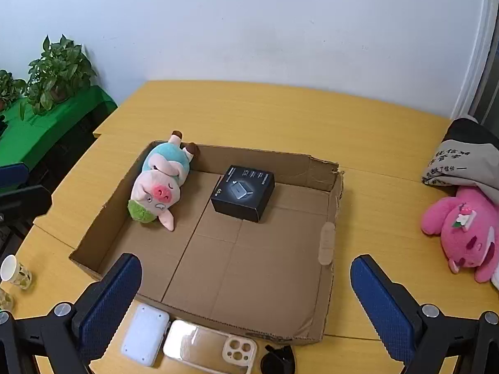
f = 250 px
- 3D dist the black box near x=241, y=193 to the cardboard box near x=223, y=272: 155 mm.
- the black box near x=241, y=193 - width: 108 mm.
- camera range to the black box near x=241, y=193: 497 mm.
